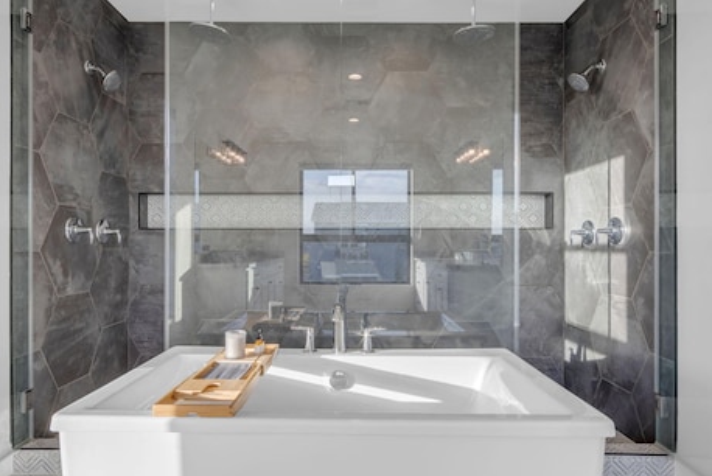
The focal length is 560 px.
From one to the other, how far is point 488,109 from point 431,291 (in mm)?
862

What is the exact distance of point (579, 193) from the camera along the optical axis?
3314 millimetres

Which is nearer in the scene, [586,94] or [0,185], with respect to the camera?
[0,185]

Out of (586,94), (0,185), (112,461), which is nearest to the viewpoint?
(112,461)

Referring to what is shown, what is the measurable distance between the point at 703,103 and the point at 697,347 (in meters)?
0.97

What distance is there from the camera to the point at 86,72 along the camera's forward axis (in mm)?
3044

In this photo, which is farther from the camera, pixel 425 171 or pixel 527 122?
pixel 527 122

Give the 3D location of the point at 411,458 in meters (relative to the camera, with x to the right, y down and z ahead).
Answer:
(0.14, 0.57, 1.45)

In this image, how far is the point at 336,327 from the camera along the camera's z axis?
251 cm

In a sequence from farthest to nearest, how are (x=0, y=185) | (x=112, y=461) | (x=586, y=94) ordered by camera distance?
(x=586, y=94) → (x=0, y=185) → (x=112, y=461)

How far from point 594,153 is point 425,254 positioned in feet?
4.30

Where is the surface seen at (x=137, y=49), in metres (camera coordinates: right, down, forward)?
(-1.39, -1.20, 3.52)

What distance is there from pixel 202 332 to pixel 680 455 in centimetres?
212

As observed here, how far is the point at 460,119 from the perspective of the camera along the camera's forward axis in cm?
252

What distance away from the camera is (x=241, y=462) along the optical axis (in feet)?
4.76

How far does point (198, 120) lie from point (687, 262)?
219 cm

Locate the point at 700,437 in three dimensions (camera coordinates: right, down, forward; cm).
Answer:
(137, 80, 224)

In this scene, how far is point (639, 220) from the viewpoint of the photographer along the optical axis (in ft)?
8.87

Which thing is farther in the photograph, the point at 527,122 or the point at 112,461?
the point at 527,122

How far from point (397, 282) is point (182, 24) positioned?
1508mm

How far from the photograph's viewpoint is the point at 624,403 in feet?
9.18

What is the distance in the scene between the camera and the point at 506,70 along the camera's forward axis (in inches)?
99.6

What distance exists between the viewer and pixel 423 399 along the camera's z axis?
2.37 metres
